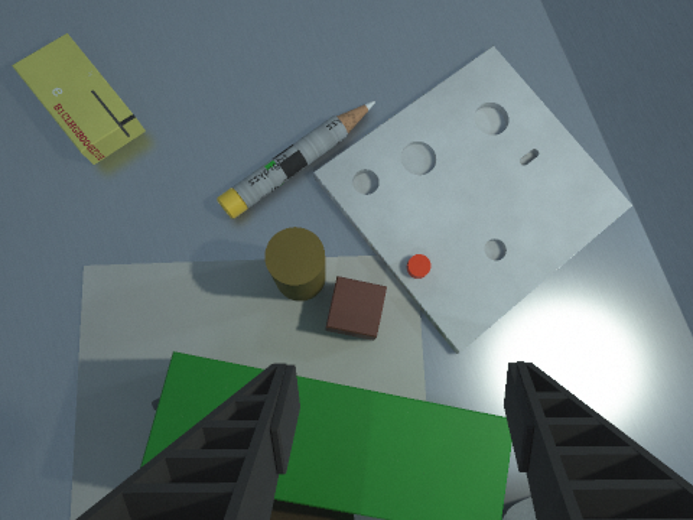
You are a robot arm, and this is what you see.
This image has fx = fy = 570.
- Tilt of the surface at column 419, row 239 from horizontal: 0 deg
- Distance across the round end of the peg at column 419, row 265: 1.5 centimetres
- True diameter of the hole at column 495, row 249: 1.5 centimetres
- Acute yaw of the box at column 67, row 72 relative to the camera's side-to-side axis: 51 deg
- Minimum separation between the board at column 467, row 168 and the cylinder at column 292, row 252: 3.2 centimetres
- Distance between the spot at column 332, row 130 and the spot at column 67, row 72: 17.0 centimetres
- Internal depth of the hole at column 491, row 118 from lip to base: 0.8 centimetres
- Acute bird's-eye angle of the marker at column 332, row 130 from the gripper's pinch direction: 40 deg
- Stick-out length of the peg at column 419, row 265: 0.8 centimetres
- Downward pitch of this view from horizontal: 78 deg
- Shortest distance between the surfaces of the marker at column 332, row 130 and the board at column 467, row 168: 0.7 centimetres
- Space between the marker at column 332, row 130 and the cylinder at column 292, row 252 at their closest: 3.9 centimetres
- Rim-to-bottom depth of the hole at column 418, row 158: 0.5 centimetres
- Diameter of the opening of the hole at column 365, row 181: 1.8 centimetres
